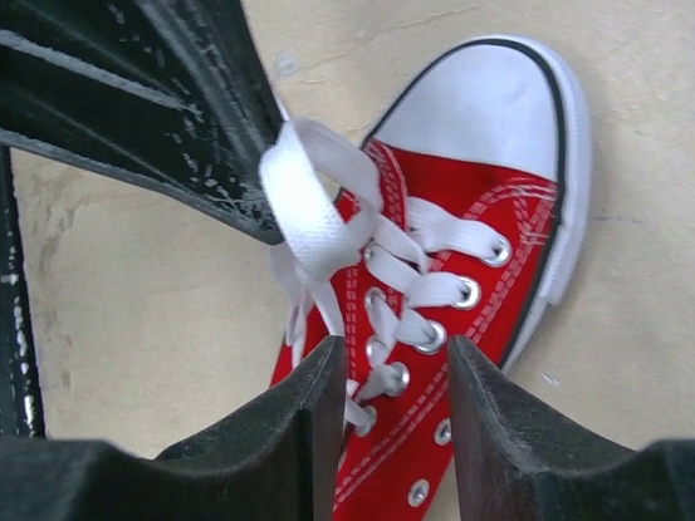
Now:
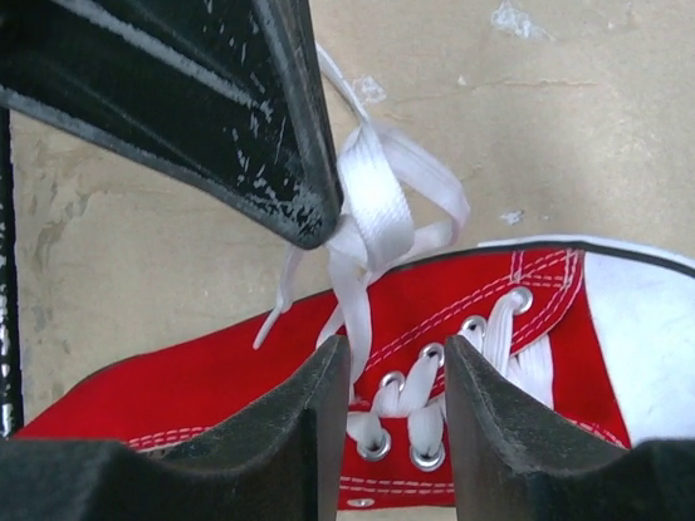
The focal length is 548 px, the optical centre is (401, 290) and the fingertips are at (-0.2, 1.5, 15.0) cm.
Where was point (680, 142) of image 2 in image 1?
[564, 38]
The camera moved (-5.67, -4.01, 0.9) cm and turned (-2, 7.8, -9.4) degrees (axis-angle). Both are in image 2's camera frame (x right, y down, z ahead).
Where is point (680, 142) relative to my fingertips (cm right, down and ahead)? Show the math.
In image 1: (564, 38)
Lens distortion: small
Without the rotation = (564, 38) rotated by (2, -7.8, 9.4) degrees = (527, 48)
Disparity in x = 527 − 680 = -153 px
Pixels from centre = 527 − 401 = 126 px
Depth = (focal length × move right − pixels from centre × move ahead) ÷ disparity = (548 × (-5.67) − 126 × 0.9) ÷ (-153) = (-3107.16 − 113.4) ÷ (-153) = -3220.56 ÷ (-153) = 21.0 cm
Right of the camera ≈ 10.8 cm
Down from the camera ≈ -5.8 cm
Offset = (right, down, depth) − fingertips = (10.8, -5.8, 21.0) − (-0.2, 1.5, 15.0) = (11.0, -7.3, 6.0) cm
Between the fingers? no
